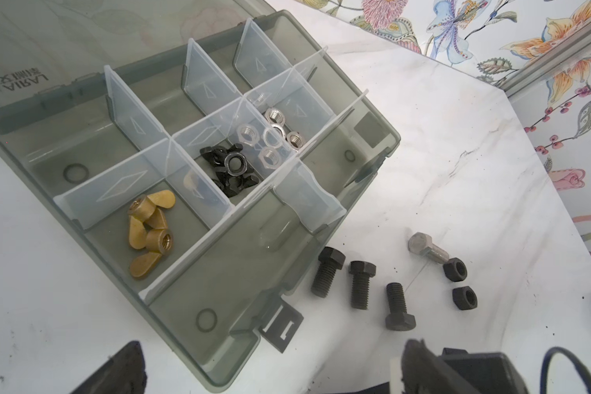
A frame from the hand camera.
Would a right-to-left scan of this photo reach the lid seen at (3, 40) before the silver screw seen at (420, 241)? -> No
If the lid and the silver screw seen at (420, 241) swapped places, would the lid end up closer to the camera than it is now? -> No
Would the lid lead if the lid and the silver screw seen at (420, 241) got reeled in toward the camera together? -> Yes
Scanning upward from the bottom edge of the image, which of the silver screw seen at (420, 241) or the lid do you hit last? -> The lid
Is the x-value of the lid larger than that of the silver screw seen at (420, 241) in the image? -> No
